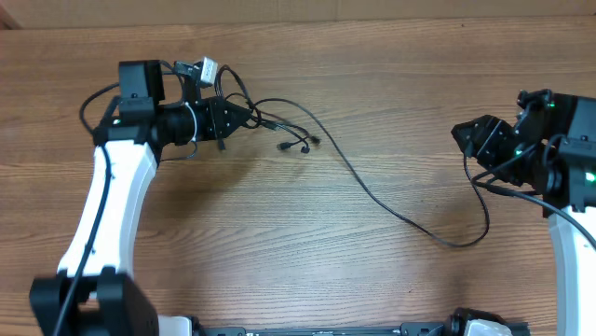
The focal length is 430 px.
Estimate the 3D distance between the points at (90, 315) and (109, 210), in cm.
11.1
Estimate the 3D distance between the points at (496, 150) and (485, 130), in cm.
3.5
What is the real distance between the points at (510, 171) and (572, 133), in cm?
10.8
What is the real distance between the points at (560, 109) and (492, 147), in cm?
10.9
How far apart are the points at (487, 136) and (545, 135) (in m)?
0.081
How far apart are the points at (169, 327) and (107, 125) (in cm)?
29.2
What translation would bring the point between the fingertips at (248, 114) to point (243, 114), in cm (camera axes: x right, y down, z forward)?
-0.7, 0.2, -1.2
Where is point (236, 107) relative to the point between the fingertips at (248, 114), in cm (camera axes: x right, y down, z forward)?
-1.8, -0.8, -2.6
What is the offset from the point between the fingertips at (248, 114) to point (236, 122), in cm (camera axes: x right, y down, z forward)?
-1.7, 1.8, -2.9
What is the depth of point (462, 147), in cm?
64.4
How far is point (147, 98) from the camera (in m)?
0.594
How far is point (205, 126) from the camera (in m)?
0.675
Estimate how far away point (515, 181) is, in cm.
64.3
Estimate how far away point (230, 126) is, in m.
0.714
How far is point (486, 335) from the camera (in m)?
0.617
